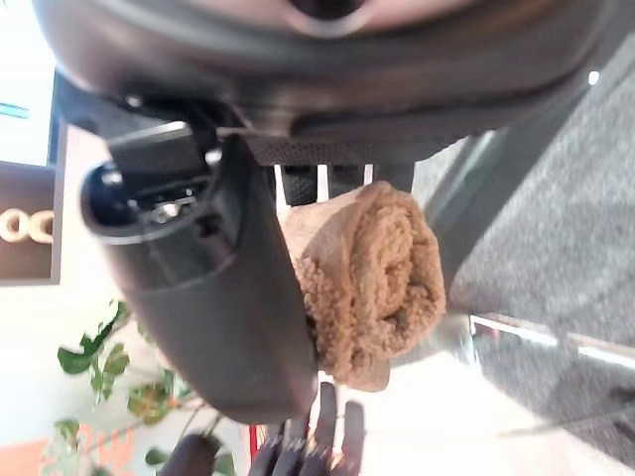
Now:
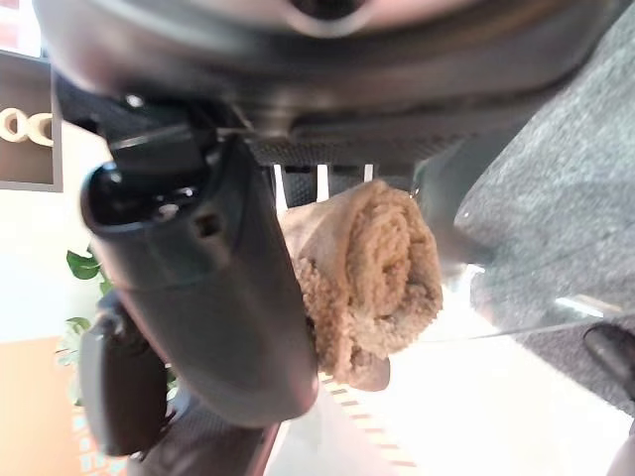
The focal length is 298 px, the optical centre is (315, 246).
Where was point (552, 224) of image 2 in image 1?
[545, 288]
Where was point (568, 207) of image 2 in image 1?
[557, 271]
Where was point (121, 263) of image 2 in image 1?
on the gripper
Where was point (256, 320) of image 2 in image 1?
on the gripper
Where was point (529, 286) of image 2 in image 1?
[537, 352]
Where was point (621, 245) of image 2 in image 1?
[618, 306]
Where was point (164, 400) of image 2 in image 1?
out of view
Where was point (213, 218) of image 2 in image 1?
on the gripper
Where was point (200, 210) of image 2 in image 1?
on the gripper
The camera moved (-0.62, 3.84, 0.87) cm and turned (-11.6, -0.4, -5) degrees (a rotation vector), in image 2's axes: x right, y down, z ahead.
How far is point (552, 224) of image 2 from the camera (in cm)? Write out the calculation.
In image 1: (545, 288)
Lens distortion: small
With the camera's turn undone = (545, 288) rotated by (11.6, 0.4, 5) degrees = (543, 247)
Parallax in y = 247 - 224 = 23 px
Pixels from centre = 247 - 246 = 1 px
Depth = (focal length * move down - pixels from centre * move ahead) / parallax = (298 * 3.84 - 1 * 0.87) / 23 = (1144.32 - 0.87) / 23 = 1143.45 / 23 = 49.7 cm
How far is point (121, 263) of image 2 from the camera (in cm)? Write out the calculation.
In image 1: it moves with the camera, so can't triangulate
Estimated depth ≈ 5.7 cm
